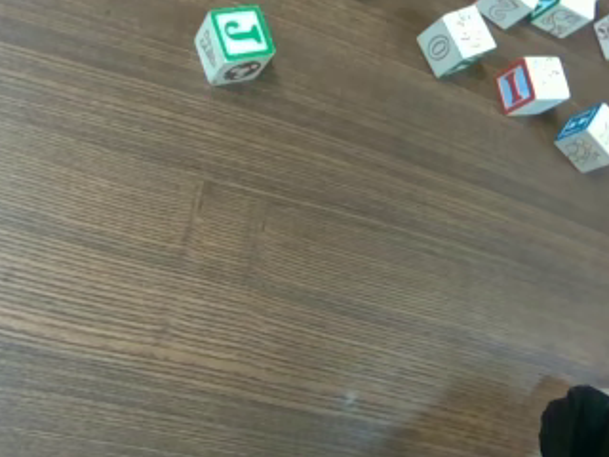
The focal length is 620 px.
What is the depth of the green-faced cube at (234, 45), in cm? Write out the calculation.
True size ~ 3.9 cm
Edge pixels: (225, 9), (243, 81)
Size in pixels = sqrt((243 - 225)**2 + (81 - 9)**2) = 74 px
Depth = focal length * true size / size in pixels = 620 * 3.9 / 74 = 32.7 cm
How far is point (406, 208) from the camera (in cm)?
36.4
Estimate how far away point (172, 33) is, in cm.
34.0
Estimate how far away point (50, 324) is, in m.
0.280
